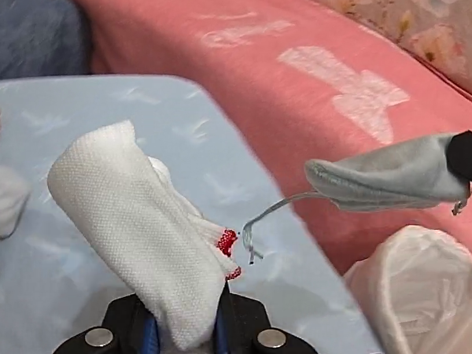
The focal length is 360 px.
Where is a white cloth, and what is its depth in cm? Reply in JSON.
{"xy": [153, 238], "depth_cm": 9.0}
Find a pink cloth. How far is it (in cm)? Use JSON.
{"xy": [308, 84], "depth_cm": 46.8}
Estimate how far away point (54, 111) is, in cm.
36.7
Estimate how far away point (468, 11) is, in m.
0.653
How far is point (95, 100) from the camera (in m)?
0.401
